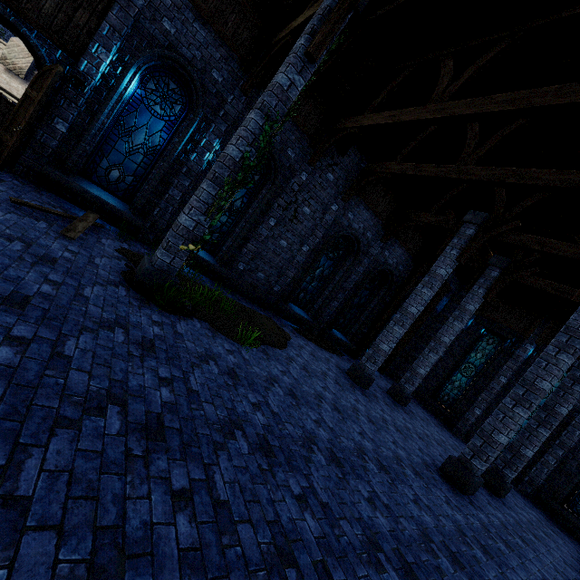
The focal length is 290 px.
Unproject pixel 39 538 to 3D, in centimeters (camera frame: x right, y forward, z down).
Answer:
(-142, 165, 141)

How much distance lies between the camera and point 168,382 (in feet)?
11.9

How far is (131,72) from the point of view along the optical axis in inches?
280

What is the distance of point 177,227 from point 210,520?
4682 millimetres

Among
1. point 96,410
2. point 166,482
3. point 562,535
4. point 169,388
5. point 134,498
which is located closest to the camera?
point 134,498

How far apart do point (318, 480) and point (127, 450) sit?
249 cm

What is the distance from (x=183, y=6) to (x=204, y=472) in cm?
999

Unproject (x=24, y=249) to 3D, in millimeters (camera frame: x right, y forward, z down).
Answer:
(-3884, 4234, -589)

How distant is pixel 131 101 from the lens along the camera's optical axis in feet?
25.5

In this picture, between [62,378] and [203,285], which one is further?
[203,285]

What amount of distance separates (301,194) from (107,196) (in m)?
6.08

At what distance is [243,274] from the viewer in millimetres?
10758

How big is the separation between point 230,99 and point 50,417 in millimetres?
8877

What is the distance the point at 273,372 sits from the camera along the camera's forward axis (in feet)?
20.4

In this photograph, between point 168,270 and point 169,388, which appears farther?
point 168,270

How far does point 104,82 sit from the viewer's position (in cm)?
709

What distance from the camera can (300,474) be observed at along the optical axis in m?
3.68

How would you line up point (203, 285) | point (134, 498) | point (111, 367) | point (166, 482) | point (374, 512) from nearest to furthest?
point (134, 498), point (166, 482), point (111, 367), point (374, 512), point (203, 285)

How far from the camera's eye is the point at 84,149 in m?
7.30

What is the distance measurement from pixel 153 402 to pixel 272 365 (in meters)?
3.57

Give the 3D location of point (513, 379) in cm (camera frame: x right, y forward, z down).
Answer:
(1063, 1380, 425)

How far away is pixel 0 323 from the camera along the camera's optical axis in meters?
2.79
